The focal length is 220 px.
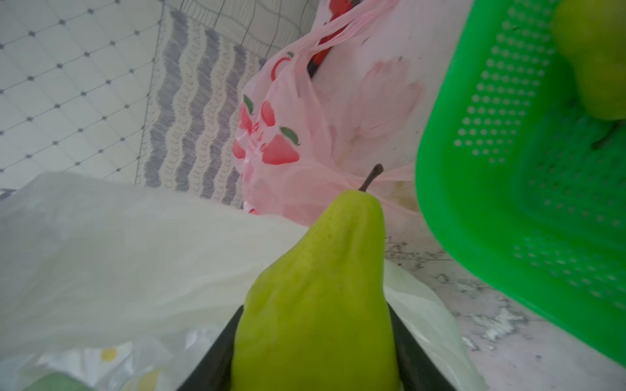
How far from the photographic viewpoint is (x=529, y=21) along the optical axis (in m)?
0.145

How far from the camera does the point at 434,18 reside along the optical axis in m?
0.258

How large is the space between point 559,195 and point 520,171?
29 millimetres

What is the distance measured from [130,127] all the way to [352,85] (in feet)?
1.349

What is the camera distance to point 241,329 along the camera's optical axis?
0.071 m

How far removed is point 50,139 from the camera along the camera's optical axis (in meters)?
0.361

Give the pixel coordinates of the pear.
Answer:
[315, 287]

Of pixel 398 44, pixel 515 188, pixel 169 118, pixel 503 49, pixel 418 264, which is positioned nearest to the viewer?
pixel 503 49

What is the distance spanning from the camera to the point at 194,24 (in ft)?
1.314

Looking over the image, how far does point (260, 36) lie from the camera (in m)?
0.466

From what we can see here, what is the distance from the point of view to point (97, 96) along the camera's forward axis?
37.0cm

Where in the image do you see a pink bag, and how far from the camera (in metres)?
(291, 176), 0.281 metres

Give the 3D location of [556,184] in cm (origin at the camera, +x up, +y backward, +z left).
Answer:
(0.5, -16.9, -19.0)

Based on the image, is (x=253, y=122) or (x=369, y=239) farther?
(x=253, y=122)

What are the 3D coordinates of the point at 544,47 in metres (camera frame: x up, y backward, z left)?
(0.094, -0.153, -0.165)

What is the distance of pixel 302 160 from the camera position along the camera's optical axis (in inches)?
11.26

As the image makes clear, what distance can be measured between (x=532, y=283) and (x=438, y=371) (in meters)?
0.092

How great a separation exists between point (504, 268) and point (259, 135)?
12.56 inches

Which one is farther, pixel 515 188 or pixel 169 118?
pixel 169 118
